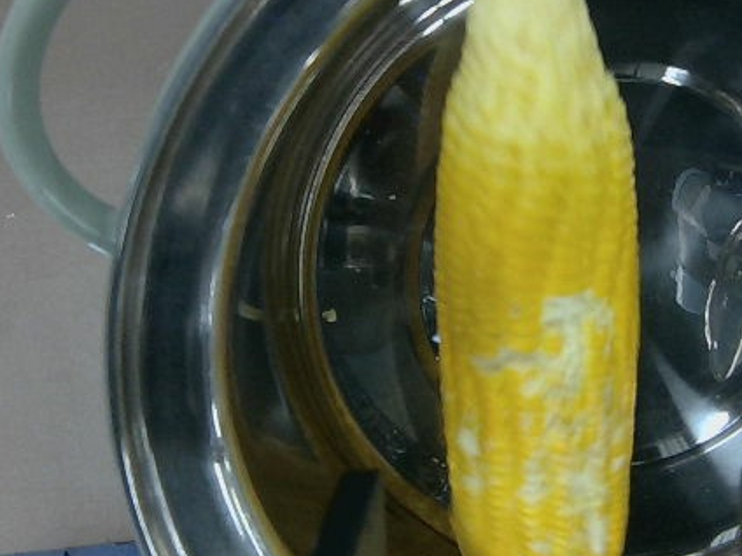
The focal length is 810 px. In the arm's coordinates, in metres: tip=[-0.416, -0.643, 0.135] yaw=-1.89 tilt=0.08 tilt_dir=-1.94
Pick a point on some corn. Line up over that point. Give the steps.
Corn: at (534, 182)
Spot straight below the gripper: (536, 439)
Offset right in the image ~ -0.002 m
Offset up in the image ~ 0.063 m
Image right, in the arm's axes = (cos(yaw), sin(yaw)) = (cos(-1.89), sin(-1.89)) = (-0.314, -0.949)
Image up, in the arm's axes = (-sin(yaw), cos(yaw)) = (0.949, -0.314)
Move = offset right * image right + offset up * image up = -0.002 * (-0.314, -0.949) + 0.063 * (0.949, -0.314) = (0.060, -0.018) m
Target = tip + move = (-0.416, -0.643) + (0.060, -0.018) = (-0.356, -0.661) m
Length of the move = sqrt(0.060**2 + (-0.018)**2) = 0.063 m
Lined up before the move (within 0.02 m)? 0.063 >= 0.02, so no
